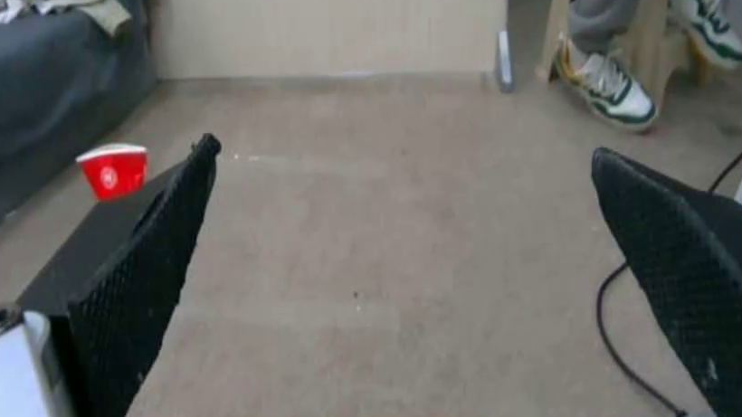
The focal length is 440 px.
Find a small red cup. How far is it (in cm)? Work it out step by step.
Position in the image: (114, 167)
Edge pixels: (89, 182), (146, 153)
Span in the image = √((146 − 89)² + (182 − 153)²) = 64 px
True span ≈ 13.4 cm
Depth = focal length × true span / span in the image = 440 × 13.4 / 64 = 92.1 cm
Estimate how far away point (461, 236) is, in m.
0.868
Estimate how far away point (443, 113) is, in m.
1.229
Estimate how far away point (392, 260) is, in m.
0.831
